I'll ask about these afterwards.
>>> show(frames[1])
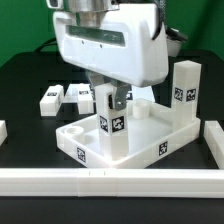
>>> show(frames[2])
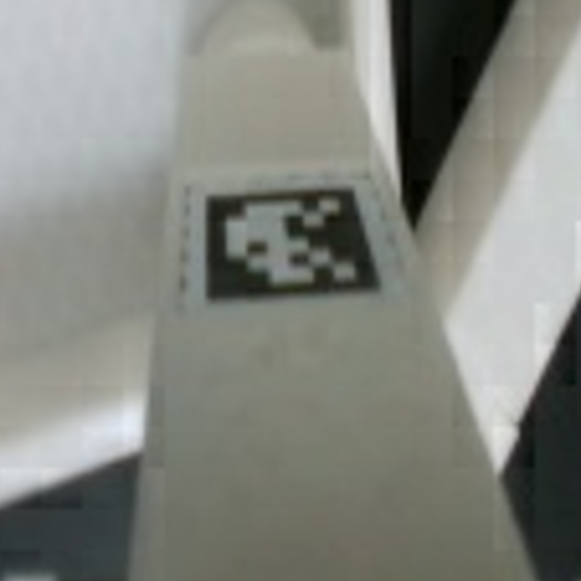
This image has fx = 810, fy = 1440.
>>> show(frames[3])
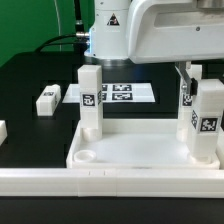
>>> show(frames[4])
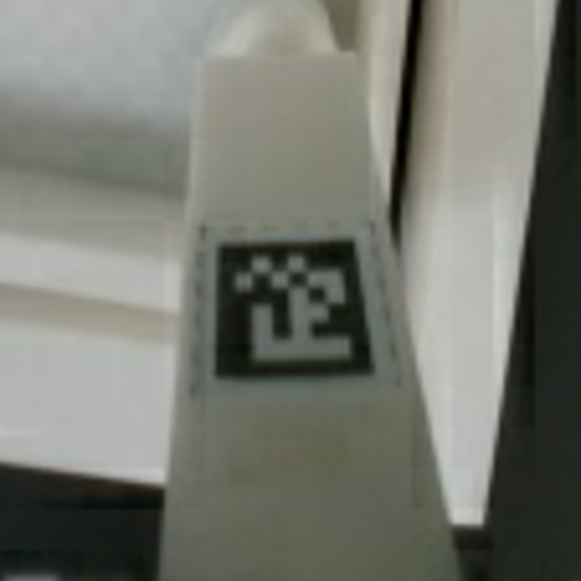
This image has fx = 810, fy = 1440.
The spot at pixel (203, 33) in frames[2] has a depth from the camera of 175 mm.
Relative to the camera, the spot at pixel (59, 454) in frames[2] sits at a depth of 182 mm.
